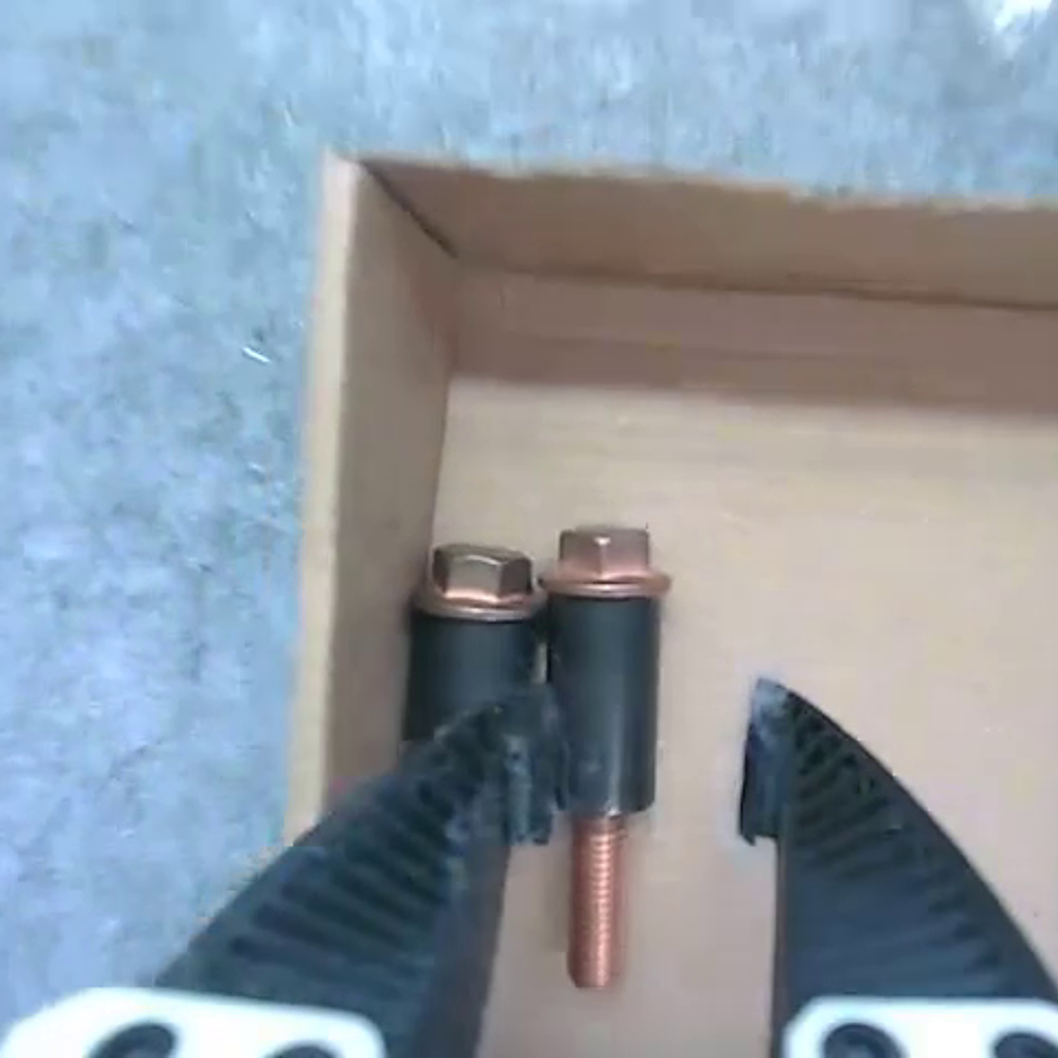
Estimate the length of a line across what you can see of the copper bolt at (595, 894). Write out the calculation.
True span ≈ 2.8 cm
Endpoints: (594, 988), (597, 819)
Span in pixels = √((597 − 594)² + (988 − 819)²) = 169 px
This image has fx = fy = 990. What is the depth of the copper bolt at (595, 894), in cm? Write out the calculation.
Distance = focal length × true span ÷ span in pixels = 990 × 2.8 ÷ 169 = 16.4 cm
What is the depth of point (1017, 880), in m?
0.170
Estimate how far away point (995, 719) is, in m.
0.167
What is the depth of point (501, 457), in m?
0.163
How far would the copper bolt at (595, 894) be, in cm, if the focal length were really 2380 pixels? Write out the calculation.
Distance = focal length × true span ÷ span in pixels = 2380 × 2.8 ÷ 169 = 39.4 cm
